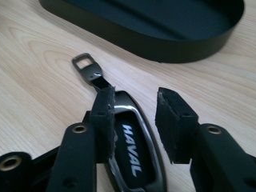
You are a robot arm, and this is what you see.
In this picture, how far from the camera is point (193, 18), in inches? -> 8.8 in.
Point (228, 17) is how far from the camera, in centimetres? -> 22.3 cm.
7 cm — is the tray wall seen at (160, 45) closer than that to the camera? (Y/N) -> N.
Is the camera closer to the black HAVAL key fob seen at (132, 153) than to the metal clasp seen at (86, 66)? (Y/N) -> Y.
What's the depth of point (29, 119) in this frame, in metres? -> 0.148 m.
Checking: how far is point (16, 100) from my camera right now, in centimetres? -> 15.8 cm.
